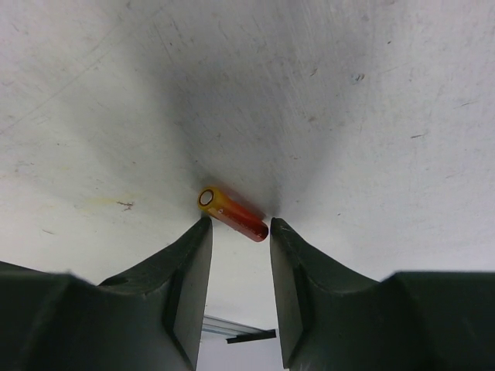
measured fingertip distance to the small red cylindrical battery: 33 millimetres
